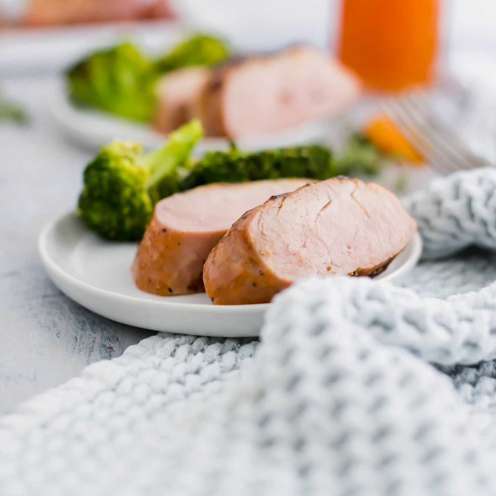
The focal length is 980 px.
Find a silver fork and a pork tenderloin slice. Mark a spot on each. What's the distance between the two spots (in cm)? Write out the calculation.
Silver fork: at (430, 134), depth ≈ 53.6 cm
Pork tenderloin slice: at (307, 239), depth ≈ 39.3 cm
Difference in the image plane ≈ 10.0 cm
Depth difference = 53.6 − 39.3 = 14.3 cm
Straight-line distance = √(difference in the image plane² + depth difference²) = √(10.0² + 14.3²) = 17.4 cm
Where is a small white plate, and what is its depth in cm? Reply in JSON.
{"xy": [145, 310], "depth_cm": 39.3}
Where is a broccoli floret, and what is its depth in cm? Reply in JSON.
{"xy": [262, 166], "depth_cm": 47.7}
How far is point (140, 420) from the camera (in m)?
0.354
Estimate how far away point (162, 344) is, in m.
0.393
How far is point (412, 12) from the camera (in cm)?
71.1
